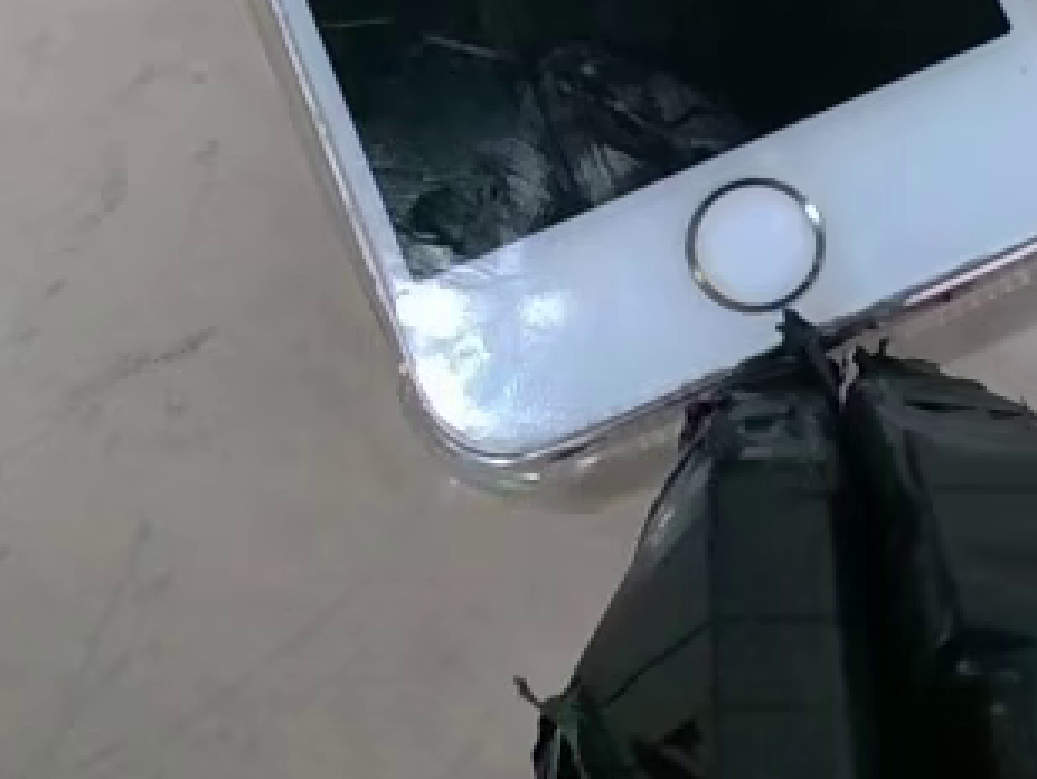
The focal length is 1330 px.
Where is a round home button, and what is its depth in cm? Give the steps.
Location: (753, 233)
Edges: (689, 245), (823, 245)
Size in pixels = 823 - 689 = 134 px
Physical size ~ 1.1 cm
Depth = focal length * physical size / size in pixels = 1330 * 1.1 / 134 = 10.9 cm
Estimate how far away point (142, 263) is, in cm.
11.4
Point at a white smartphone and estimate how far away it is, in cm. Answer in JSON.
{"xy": [656, 28], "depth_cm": 10.7}
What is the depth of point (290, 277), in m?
0.113
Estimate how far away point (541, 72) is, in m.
0.107
